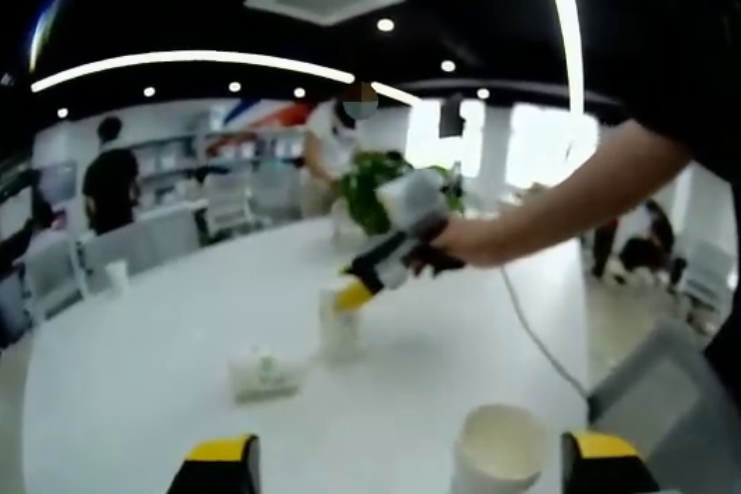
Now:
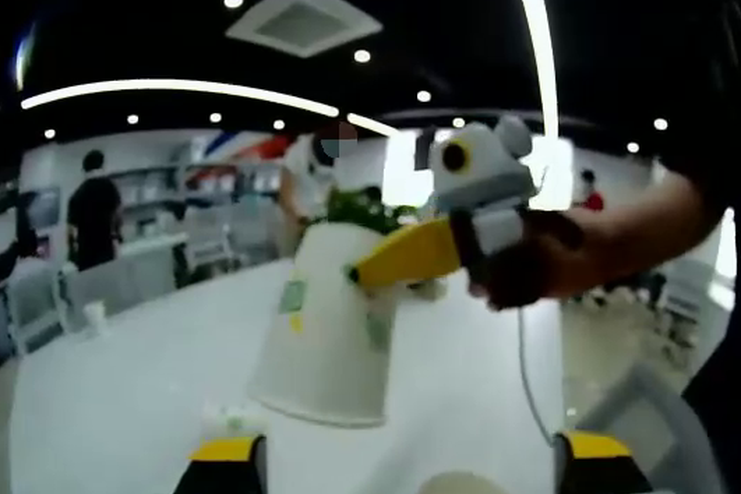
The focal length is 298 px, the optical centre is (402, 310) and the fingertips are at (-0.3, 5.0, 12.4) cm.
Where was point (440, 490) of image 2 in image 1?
[483, 421]
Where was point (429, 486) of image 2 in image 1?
[472, 416]
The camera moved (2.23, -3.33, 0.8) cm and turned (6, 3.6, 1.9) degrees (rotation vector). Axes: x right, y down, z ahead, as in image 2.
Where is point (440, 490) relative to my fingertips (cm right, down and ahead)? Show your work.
Same point in image 1: (483, 421)
Lens distortion: too large to triangulate
Depth by eye ≈ 19.8 cm
Right of the camera ≈ 2.9 cm
Down from the camera ≈ 13.8 cm
Offset = (right, down, depth) - fingertips = (2.9, 13.8, 19.8) - (-0.3, 5.0, 12.4) = (3.2, 8.8, 7.4) cm
Is that point where the fingertips would close? no
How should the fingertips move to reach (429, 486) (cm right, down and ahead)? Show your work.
Same point in image 1: (472, 416)
Lens distortion: too large to triangulate
Depth by eye ≈ 20.0 cm
Right of the camera ≈ 2.0 cm
Down from the camera ≈ 13.5 cm
Offset = (right, down, depth) - fingertips = (2.0, 13.5, 20.0) - (-0.3, 5.0, 12.4) = (2.3, 8.5, 7.6) cm
Is that point where the fingertips would close? no
